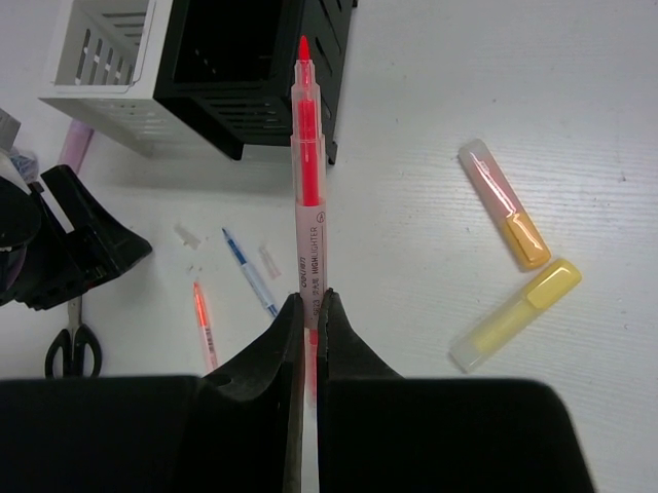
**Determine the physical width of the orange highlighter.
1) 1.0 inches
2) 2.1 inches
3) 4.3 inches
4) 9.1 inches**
1)

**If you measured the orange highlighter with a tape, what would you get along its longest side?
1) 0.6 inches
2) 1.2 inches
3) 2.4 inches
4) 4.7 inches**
4)

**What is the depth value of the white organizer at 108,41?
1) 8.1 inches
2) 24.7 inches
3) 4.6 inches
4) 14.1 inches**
4)

